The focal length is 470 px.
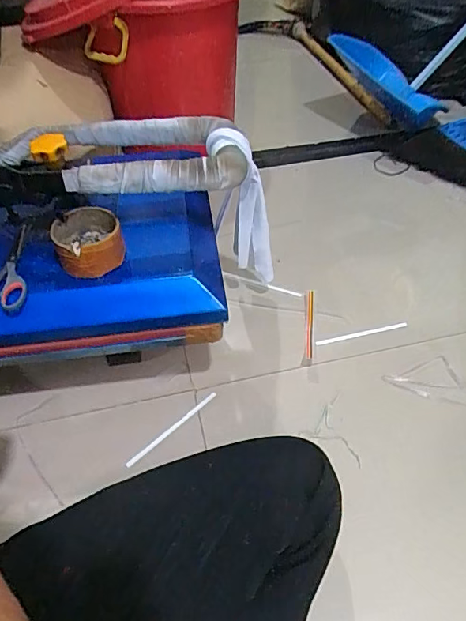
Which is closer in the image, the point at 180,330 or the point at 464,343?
the point at 180,330

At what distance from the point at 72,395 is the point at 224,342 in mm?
241

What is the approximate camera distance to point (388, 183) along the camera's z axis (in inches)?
39.58

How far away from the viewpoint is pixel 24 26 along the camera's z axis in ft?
3.216

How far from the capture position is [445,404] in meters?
0.654

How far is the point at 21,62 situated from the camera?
3.326 feet

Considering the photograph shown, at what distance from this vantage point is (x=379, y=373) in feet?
2.274

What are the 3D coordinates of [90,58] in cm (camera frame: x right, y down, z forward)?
(-30.9, -54.5, 101.8)

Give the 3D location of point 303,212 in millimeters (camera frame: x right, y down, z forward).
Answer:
(148, -205, 981)

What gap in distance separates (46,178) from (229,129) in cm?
23.6

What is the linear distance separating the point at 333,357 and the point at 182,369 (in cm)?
23.0

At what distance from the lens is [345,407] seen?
660 mm

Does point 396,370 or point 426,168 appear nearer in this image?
point 396,370

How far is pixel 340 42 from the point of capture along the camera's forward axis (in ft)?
3.930

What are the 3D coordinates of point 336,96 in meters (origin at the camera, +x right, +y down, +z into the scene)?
(0.292, -0.605, 1.331)

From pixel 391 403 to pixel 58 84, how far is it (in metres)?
0.905

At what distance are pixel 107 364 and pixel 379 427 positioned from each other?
16.08 inches

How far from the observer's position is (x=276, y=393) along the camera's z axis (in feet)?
2.235

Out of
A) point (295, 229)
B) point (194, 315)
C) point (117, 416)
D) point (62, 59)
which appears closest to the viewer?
point (194, 315)

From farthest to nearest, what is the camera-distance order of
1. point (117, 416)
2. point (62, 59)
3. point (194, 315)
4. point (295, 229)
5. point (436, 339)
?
1. point (62, 59)
2. point (295, 229)
3. point (436, 339)
4. point (117, 416)
5. point (194, 315)

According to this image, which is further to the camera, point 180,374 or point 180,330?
point 180,374

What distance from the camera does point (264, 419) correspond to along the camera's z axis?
0.658 metres

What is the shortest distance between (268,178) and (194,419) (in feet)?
2.008
